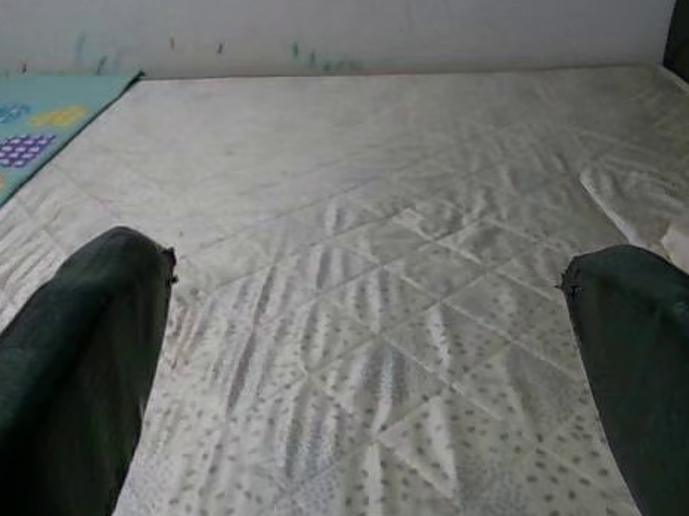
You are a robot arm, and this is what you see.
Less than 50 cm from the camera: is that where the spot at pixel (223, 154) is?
no
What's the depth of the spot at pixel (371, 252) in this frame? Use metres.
0.775 m
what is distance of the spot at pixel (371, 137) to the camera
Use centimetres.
107.4 cm
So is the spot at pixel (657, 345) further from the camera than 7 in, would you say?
no
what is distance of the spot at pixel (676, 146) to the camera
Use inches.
39.0 in
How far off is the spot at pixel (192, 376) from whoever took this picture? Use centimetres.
60.5 cm
